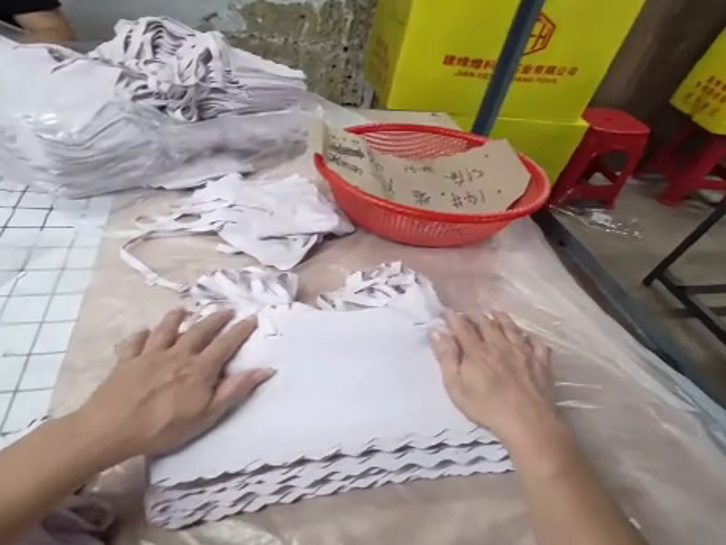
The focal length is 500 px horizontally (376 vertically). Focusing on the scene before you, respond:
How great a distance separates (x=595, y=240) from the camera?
199.8 cm

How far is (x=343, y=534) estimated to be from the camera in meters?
0.349

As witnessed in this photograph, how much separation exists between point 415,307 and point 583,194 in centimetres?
194.8

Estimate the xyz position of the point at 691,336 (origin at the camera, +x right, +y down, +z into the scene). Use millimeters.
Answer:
(1098, 281, 1606)

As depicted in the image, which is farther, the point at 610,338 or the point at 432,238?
the point at 432,238

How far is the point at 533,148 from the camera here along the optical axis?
1728mm

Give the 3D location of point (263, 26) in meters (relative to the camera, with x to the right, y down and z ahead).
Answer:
(-0.327, -1.093, 1.718)

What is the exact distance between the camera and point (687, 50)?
198.3 cm

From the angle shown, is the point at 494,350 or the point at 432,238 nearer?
the point at 494,350

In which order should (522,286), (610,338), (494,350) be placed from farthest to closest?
1. (522,286)
2. (610,338)
3. (494,350)

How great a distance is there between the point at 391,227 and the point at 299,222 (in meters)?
0.115

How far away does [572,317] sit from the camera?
1.830 feet

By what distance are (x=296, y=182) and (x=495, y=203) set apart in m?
0.284

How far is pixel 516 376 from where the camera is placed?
1.215ft

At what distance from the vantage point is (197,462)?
328 mm

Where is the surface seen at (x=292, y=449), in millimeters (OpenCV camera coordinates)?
(-48, 164, 344)

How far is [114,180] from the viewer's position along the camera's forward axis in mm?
673

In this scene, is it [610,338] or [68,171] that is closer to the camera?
[610,338]

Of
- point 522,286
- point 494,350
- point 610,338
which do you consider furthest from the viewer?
point 522,286

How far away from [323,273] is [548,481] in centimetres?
36.3

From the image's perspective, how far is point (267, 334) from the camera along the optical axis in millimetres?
391

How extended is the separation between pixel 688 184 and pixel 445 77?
1.697 m

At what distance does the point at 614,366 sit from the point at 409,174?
43.3 centimetres
